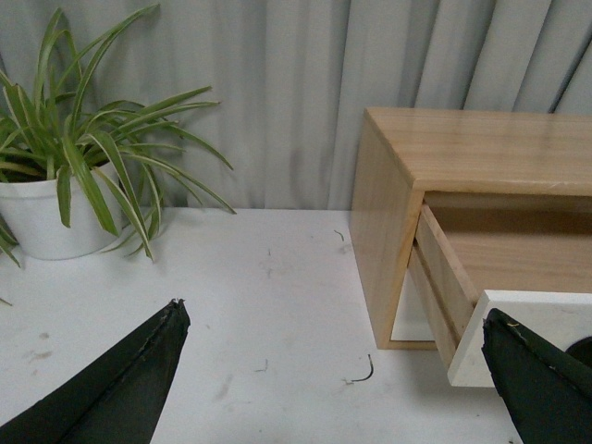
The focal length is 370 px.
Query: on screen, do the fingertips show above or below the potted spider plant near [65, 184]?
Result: Below
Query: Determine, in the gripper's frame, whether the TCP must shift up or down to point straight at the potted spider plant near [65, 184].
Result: Down
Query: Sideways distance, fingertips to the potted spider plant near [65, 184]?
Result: Left: 26.5 cm
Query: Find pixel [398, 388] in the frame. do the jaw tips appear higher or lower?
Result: Higher
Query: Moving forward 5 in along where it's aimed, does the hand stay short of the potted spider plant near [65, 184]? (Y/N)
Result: Y
